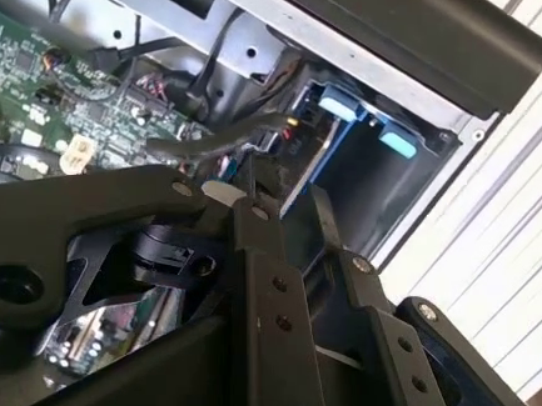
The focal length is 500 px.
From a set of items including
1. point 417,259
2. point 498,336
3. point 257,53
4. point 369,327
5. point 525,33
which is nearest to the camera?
point 369,327

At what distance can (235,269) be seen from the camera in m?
0.10

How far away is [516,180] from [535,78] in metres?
0.21

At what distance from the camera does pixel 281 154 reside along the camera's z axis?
0.22 m

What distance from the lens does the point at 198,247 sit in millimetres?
106

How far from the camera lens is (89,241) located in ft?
0.28

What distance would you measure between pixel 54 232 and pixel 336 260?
0.217ft

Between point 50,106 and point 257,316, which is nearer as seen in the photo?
point 257,316

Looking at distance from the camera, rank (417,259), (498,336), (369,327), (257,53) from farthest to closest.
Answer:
(498,336)
(417,259)
(257,53)
(369,327)

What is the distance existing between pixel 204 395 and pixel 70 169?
0.20 m

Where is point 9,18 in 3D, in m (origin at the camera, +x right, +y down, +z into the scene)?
(-0.180, -0.127, 0.338)

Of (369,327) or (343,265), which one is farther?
(343,265)

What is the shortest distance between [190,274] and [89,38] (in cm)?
29.7

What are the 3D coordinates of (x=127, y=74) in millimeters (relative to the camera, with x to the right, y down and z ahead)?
(-101, -91, 348)

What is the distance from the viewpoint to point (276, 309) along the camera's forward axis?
0.276 ft

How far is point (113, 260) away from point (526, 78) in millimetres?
170

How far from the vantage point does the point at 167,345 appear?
0.08 meters

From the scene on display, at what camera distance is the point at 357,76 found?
0.20m

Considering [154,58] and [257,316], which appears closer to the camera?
[257,316]

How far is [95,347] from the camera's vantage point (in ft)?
1.43

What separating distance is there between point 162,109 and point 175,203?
0.26 metres

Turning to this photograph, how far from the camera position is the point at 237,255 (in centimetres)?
9.8

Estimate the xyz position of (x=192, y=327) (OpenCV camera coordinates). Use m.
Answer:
(-0.013, 0.021, 0.082)
